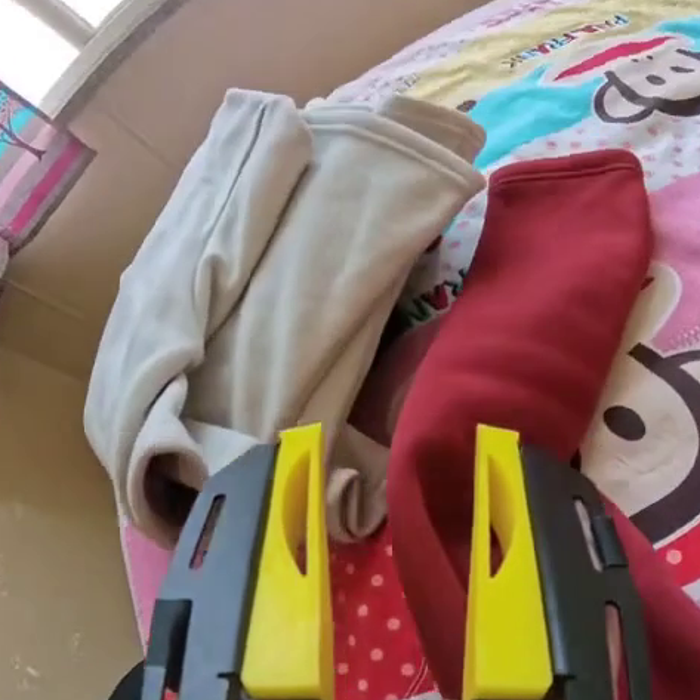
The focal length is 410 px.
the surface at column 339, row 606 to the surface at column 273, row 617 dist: 182 mm
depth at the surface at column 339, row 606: 212 mm
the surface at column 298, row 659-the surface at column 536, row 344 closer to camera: The surface at column 298, row 659
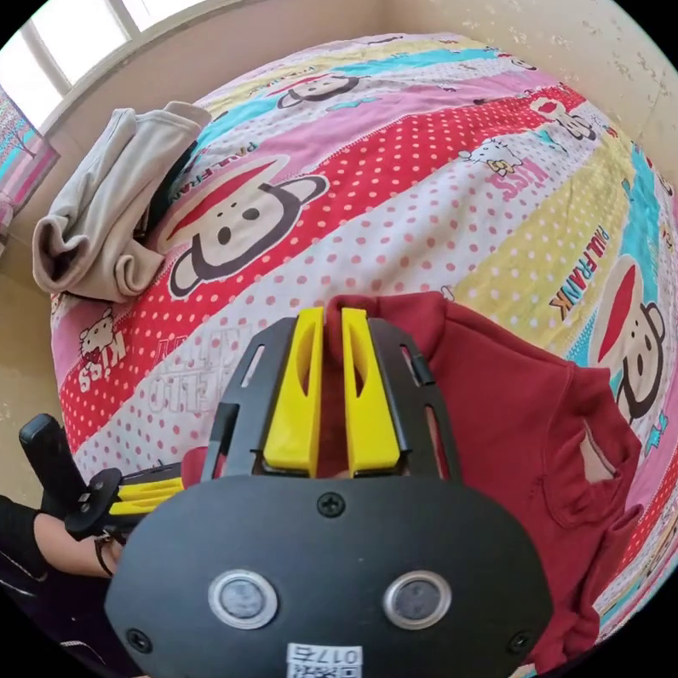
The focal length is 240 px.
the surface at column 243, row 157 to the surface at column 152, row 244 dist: 175 mm
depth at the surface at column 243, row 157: 258 mm
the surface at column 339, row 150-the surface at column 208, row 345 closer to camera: The surface at column 208, row 345
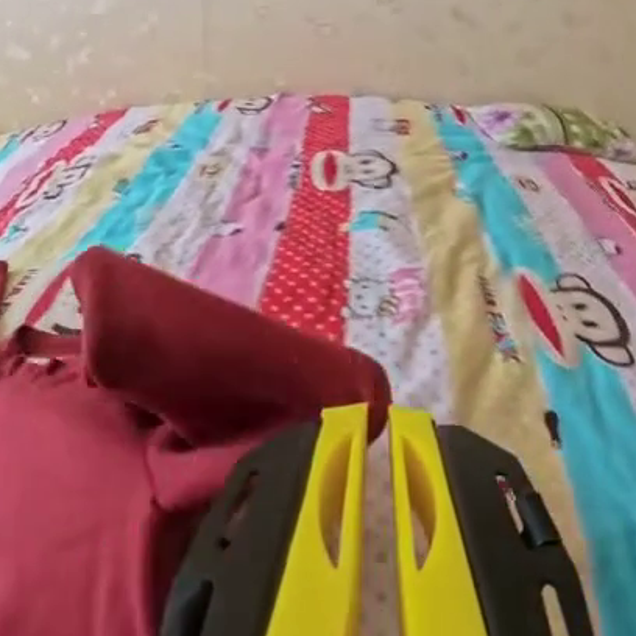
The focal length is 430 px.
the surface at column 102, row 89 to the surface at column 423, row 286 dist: 1294 mm
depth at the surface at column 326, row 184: 803 mm
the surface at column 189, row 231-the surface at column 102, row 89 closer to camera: The surface at column 189, row 231
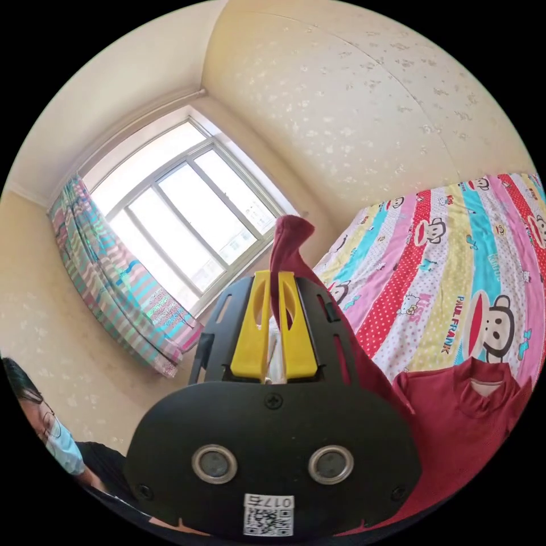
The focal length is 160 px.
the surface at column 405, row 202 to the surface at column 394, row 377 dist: 1110 mm
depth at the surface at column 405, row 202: 795 mm
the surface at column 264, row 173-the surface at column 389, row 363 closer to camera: The surface at column 389, row 363
